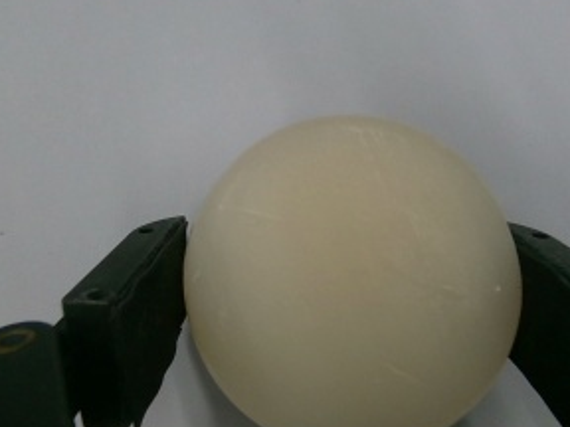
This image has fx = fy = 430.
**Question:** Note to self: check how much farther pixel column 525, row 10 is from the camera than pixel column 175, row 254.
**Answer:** 4.9 cm.

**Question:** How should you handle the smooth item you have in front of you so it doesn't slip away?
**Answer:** Grip it firmly around its middle

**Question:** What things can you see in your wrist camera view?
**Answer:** A cream ball, dark gripper fingers, a white surface

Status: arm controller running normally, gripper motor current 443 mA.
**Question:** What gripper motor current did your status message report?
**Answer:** 443 mA

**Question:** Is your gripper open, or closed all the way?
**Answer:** It is open, with its fingers spread apart on either side of an object.

